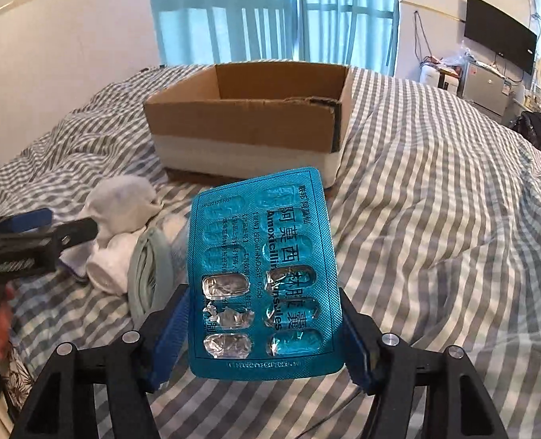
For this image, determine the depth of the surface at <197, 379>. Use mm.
144 mm

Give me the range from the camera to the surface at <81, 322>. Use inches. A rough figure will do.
7 in

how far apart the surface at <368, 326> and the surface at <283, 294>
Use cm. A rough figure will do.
4 cm

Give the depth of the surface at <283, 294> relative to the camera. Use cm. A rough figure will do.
10 cm

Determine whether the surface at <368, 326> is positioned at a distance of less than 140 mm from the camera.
yes

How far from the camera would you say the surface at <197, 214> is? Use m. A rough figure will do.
0.12 m

